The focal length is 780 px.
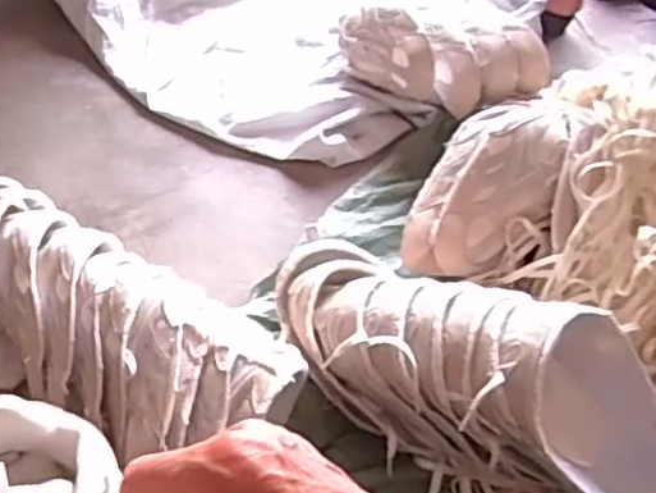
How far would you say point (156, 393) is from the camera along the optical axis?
2.539 ft

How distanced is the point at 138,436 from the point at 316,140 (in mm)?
547

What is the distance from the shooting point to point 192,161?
3.742ft

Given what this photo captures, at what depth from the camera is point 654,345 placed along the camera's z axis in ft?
2.854

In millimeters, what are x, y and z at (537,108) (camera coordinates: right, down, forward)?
(253, -174, 1018)

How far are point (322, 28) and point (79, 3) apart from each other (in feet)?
1.374

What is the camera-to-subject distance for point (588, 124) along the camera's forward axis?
0.960 metres

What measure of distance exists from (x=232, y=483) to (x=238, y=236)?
82.2 centimetres

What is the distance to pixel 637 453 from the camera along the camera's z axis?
852mm

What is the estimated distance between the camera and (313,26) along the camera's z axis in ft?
4.453

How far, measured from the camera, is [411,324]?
82.8cm

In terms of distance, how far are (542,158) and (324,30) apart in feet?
1.758

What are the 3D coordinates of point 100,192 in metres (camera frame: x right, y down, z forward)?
(-0.324, -0.076, 1.069)

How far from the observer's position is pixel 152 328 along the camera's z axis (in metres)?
0.794

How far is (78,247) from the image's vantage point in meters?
0.856

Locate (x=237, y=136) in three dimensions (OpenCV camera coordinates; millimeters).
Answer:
(-142, -169, 1183)

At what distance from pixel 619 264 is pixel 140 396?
52.8 cm

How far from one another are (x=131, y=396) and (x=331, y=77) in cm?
68.1
